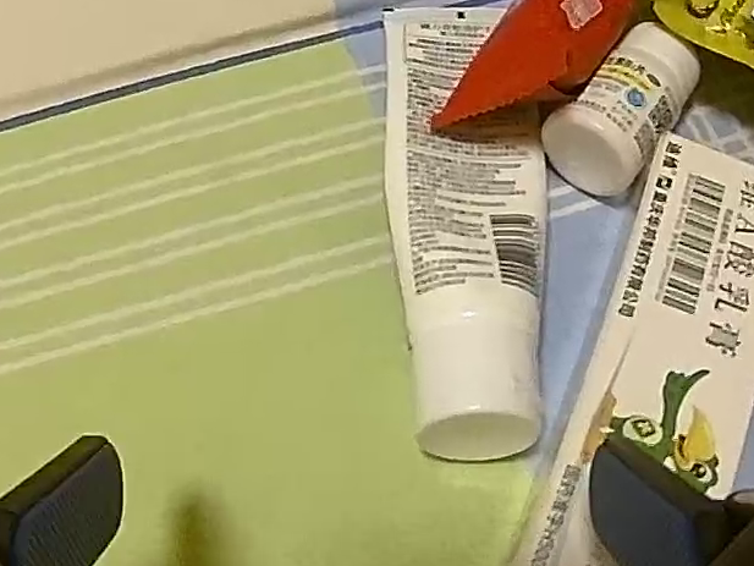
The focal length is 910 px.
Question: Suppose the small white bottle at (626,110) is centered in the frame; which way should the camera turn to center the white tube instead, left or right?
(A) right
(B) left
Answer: (B) left

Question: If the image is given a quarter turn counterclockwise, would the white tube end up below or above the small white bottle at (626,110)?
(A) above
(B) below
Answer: (B) below

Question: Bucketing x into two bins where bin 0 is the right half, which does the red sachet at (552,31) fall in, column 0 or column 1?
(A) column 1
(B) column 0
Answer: (B) column 0

